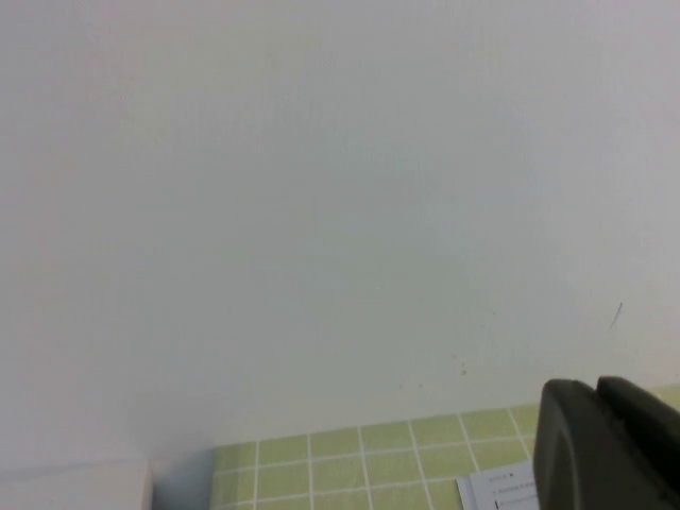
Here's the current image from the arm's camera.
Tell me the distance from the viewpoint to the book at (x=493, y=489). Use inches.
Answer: around 20.7 in
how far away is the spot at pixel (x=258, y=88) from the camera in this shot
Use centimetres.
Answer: around 42.4 cm
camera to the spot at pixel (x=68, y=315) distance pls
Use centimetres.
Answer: around 50.0 cm
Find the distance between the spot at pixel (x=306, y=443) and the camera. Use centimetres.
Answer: around 59.0 cm
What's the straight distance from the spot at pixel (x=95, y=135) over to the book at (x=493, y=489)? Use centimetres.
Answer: around 40.4 cm
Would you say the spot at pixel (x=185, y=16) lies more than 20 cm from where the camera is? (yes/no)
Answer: yes
